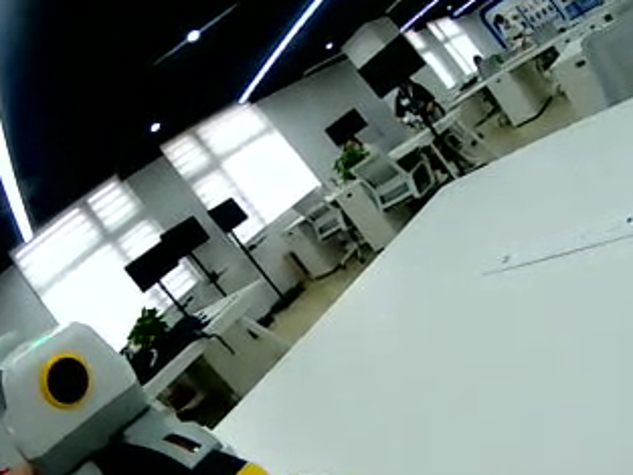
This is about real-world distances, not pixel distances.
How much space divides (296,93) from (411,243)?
18.837 feet

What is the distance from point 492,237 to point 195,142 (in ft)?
16.996

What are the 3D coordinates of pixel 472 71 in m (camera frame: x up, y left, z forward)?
(2.645, -2.404, 6.020)

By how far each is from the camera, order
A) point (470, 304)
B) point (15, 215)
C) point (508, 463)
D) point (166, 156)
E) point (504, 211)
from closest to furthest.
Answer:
point (508, 463) → point (470, 304) → point (504, 211) → point (15, 215) → point (166, 156)

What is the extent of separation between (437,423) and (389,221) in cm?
369.8

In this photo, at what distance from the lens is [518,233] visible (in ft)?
2.073

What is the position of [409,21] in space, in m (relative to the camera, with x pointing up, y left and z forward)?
(3.356, -1.411, 5.858)

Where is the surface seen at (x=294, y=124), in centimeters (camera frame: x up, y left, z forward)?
(166.1, 31.7, 608.9)

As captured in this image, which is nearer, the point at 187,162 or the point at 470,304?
the point at 470,304

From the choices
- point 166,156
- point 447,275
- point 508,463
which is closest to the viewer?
point 508,463

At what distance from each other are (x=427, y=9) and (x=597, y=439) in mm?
6873

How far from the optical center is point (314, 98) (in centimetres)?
639.7

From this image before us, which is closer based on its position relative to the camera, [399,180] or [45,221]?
[399,180]

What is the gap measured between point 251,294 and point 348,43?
5.098 metres

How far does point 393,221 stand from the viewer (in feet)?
13.226

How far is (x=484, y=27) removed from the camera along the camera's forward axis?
632.7cm

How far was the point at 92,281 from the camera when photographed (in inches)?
166.03

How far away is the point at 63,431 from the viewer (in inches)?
6.50

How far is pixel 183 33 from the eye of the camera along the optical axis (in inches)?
146.95

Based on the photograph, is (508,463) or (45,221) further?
(45,221)

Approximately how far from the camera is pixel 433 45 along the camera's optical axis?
5998 millimetres

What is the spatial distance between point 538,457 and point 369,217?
3894mm

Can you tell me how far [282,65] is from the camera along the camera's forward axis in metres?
5.745
